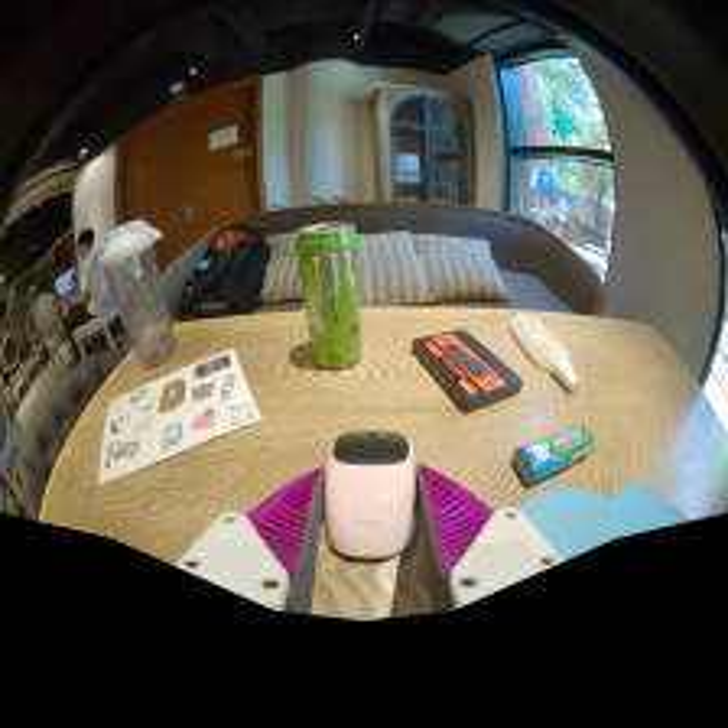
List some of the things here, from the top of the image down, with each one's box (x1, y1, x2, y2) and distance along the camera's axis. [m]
1. glass door cabinet: [370, 84, 474, 205]; 1.751 m
2. gray sofa: [162, 205, 604, 318]; 1.099 m
3. green beverage can: [299, 221, 361, 367]; 0.244 m
4. clear plastic cup: [101, 221, 176, 367]; 0.331 m
5. black backpack: [179, 224, 270, 318]; 1.014 m
6. striped pillow: [358, 231, 436, 306]; 0.992 m
7. striped pillow: [413, 234, 514, 302]; 0.998 m
8. striped pillow: [260, 234, 302, 302]; 1.057 m
9. white plastic bottle: [510, 315, 578, 390]; 0.330 m
10. black cassette tape: [413, 328, 523, 413]; 0.276 m
11. white sticker sheet: [98, 351, 260, 484]; 0.283 m
12. blue green gum pack: [510, 426, 595, 488]; 0.178 m

